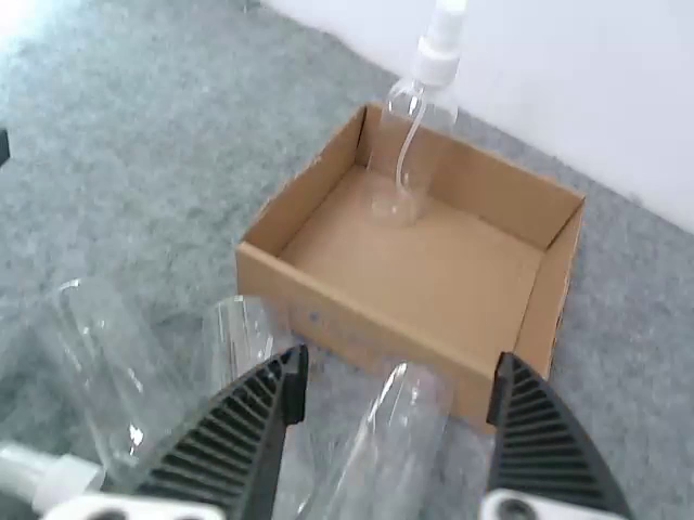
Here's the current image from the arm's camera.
closer to viewer the surface at x=178, y=382 vs the surface at x=493, y=17: The surface at x=178, y=382
camera range gap the surface at x=336, y=192 over the surface at x=63, y=264: 9.0cm
nearest pick (the surface at x=359, y=273, the surface at x=662, y=155): The surface at x=359, y=273
